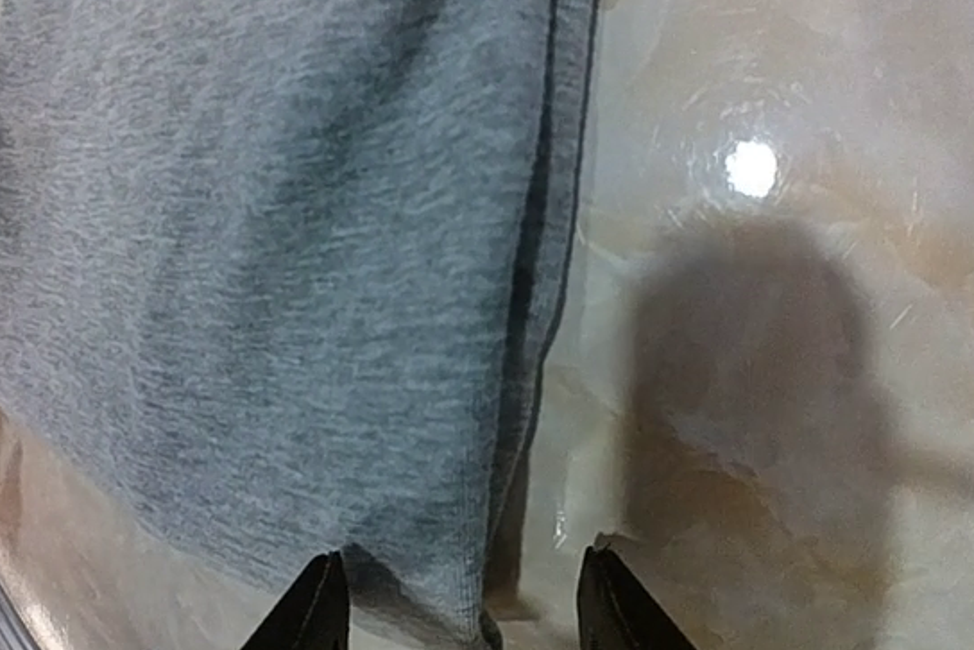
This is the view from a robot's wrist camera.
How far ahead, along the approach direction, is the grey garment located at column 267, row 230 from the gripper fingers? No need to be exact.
0.04 m
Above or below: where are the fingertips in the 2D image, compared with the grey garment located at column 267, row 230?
Below
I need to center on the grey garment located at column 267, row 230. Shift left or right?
Left
